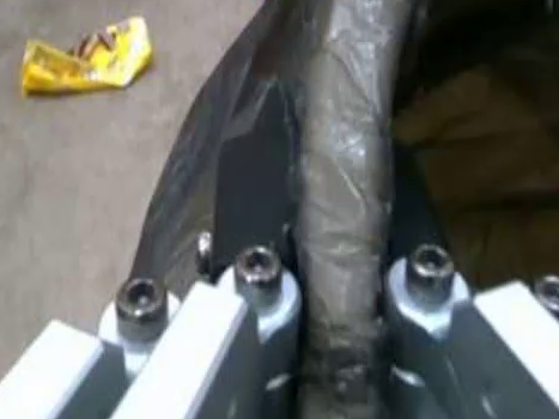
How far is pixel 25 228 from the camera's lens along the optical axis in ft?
2.136

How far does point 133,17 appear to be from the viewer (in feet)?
2.990

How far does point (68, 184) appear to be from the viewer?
69.7cm

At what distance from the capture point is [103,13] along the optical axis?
90.3cm

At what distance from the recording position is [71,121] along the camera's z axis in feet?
2.483

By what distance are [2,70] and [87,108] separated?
0.448 ft

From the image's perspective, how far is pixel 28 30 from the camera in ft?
2.779

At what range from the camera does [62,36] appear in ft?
2.805

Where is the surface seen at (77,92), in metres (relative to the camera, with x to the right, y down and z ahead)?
(-0.282, -0.122, 0.787)

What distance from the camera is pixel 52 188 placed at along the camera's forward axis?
0.690 m

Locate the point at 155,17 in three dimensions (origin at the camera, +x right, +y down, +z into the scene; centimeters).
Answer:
(-20.4, -23.5, 92.1)

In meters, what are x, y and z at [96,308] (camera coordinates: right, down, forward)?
(-0.193, 0.077, 0.612)

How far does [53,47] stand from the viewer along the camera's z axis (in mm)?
837
